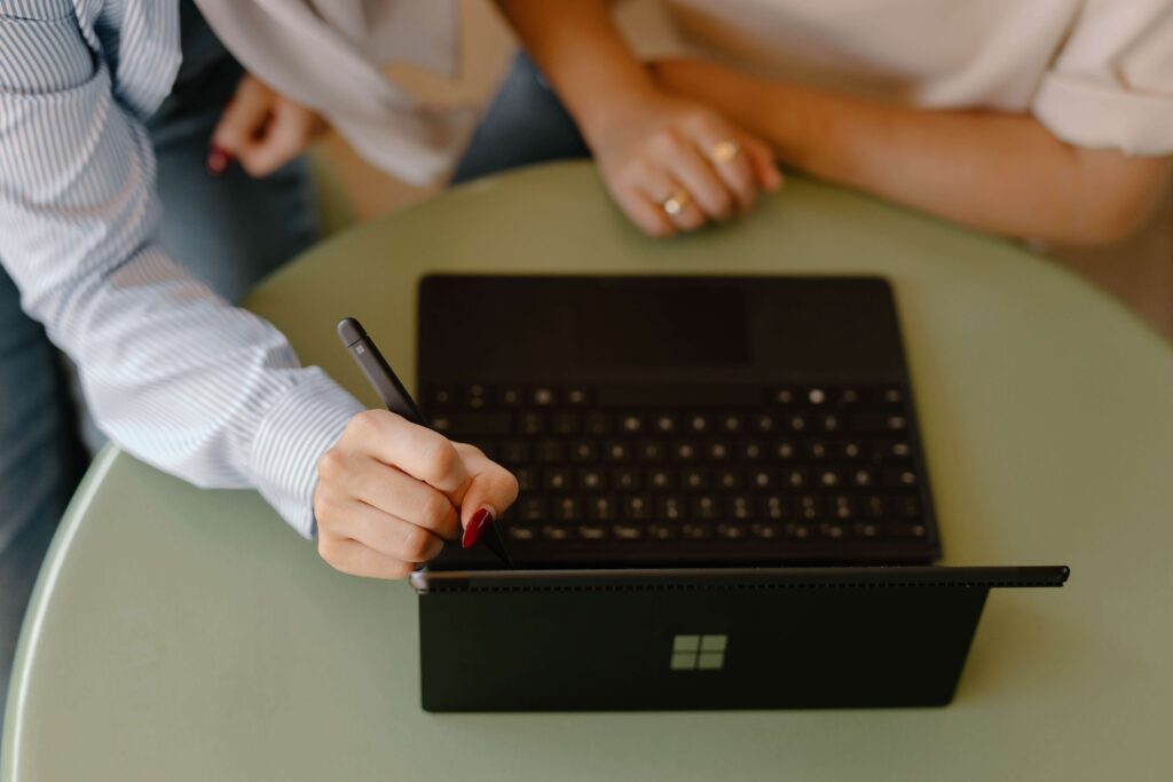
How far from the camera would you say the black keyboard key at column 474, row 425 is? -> Around 976 millimetres.
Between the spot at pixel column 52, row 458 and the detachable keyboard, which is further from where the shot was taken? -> Looks like the spot at pixel column 52, row 458.
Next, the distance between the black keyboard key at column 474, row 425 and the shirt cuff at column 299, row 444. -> 96 millimetres or so.
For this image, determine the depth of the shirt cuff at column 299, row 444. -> Around 933 millimetres.
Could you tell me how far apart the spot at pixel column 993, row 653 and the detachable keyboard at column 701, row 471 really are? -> Straight line: 175 millimetres.
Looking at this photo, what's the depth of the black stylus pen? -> Approximately 876 millimetres.
